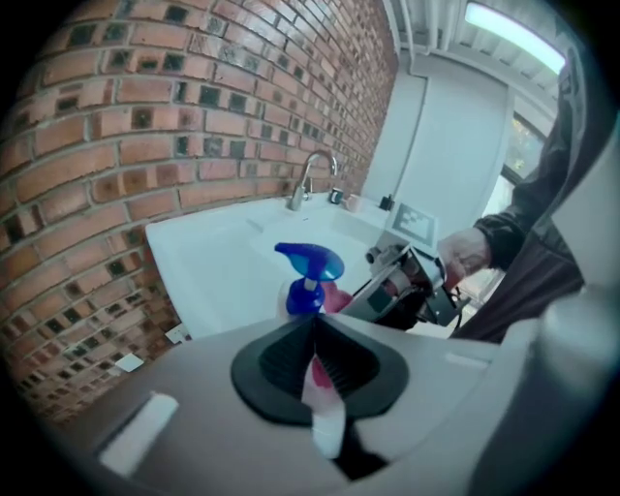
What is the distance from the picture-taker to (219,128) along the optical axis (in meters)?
0.266

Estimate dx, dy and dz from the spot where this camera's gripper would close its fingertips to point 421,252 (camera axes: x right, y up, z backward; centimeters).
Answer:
(11.0, 4.6, -2.5)

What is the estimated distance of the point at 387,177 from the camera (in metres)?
1.433

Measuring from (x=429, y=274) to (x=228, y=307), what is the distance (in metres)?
0.279

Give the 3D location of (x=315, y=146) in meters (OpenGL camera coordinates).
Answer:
(0.019, 0.467, -0.610)

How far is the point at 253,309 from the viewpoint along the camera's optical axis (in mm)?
224

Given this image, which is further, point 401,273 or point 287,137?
point 287,137

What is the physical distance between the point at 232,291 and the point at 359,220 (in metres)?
0.671

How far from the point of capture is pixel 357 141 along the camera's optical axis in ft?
3.121

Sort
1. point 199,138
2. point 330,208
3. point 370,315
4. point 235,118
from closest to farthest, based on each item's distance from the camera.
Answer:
point 370,315
point 199,138
point 235,118
point 330,208

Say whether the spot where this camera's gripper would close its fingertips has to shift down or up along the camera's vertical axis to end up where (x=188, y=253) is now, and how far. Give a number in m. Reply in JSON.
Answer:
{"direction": "up", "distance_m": 0.037}

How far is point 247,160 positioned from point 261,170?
0.210ft

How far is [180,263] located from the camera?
9.20 inches

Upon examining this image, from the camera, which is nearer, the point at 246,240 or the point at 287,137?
the point at 246,240

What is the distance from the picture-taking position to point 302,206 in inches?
26.40

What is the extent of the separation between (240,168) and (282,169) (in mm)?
185

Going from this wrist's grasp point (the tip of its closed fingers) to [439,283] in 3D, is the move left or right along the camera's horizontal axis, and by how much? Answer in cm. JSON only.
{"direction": "right", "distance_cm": 12.3}

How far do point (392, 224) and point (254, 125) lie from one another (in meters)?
0.453

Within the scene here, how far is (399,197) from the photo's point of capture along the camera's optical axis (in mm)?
1438

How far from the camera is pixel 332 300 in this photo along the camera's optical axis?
0.529ft

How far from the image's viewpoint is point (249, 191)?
1.472 feet

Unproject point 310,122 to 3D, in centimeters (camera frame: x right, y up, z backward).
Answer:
(-0.3, 51.4, -50.1)

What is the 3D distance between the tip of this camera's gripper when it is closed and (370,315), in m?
0.055

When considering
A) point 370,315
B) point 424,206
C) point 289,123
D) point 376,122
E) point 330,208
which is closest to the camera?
point 370,315

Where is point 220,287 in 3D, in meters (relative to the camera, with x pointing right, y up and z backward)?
(-0.164, -0.075, -0.235)

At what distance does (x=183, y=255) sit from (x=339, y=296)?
0.320 metres

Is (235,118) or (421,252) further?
(235,118)
